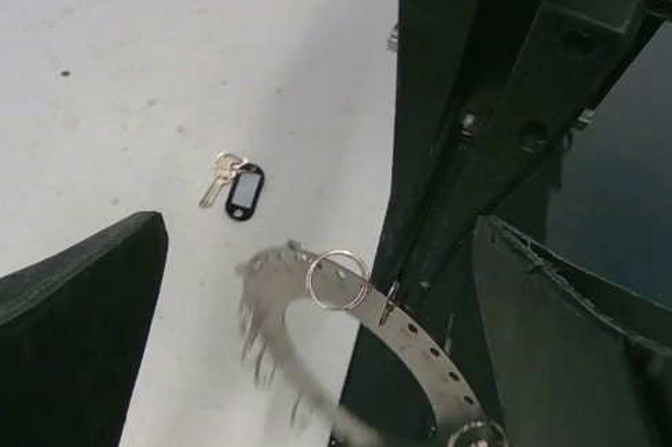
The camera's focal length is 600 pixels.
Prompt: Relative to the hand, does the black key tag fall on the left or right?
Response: left

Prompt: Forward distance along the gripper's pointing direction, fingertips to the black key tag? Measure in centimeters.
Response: 19.7 cm

